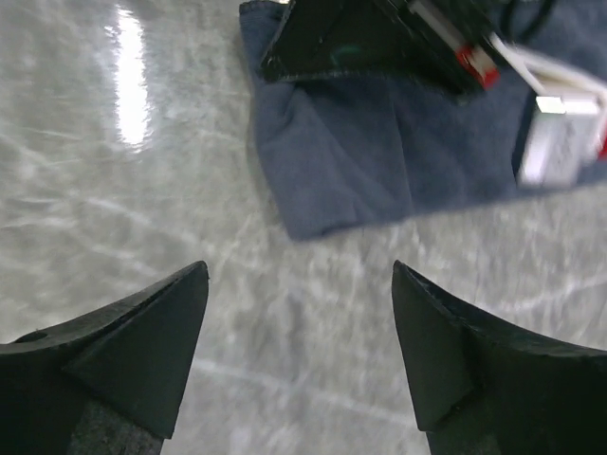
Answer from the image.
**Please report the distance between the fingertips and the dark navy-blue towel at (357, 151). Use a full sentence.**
Measured from the fingertips, the dark navy-blue towel is 12.6 cm away.

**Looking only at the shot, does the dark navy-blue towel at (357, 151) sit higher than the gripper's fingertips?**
Yes.

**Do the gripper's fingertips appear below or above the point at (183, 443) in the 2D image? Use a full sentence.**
In the 2D image, the gripper's fingertips are above the point at (183, 443).

